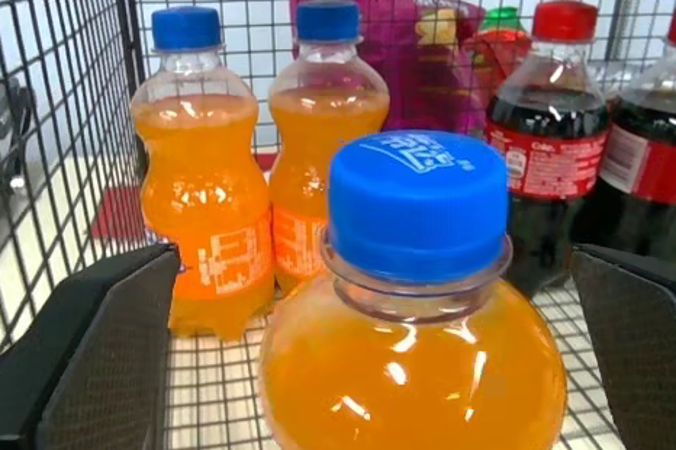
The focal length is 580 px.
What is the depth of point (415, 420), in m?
0.094
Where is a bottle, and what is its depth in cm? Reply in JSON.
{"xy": [412, 375], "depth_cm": 9.5}
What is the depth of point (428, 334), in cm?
9.6
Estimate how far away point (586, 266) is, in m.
0.098
